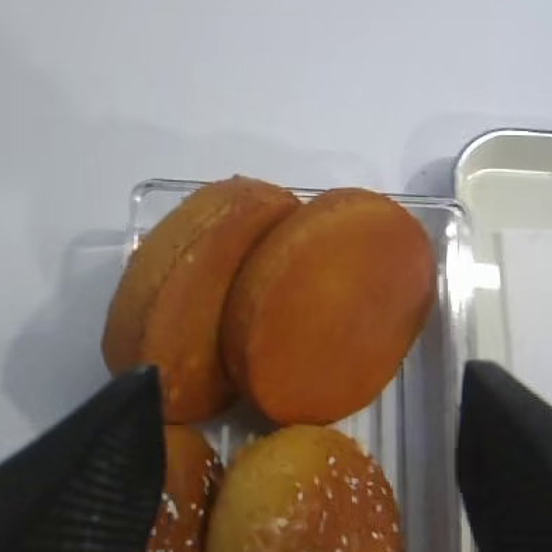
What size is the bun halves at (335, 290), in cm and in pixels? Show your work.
Real size ≈ 9.1 cm
Edge pixels: (263, 412), (390, 200)
Apparent size = √((390 − 263)² + (412 − 200)²) = 247 px
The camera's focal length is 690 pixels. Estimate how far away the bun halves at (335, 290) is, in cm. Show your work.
Distance from the camera = focal length × real size / apparent size = 690 × 9.1 / 247 = 25.4 cm
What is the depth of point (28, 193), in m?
0.311
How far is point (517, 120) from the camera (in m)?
0.341
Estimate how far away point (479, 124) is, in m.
0.339
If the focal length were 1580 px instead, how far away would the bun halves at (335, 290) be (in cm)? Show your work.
Distance from the camera = focal length × real size / apparent size = 1580 × 9.1 / 247 = 58.2 cm
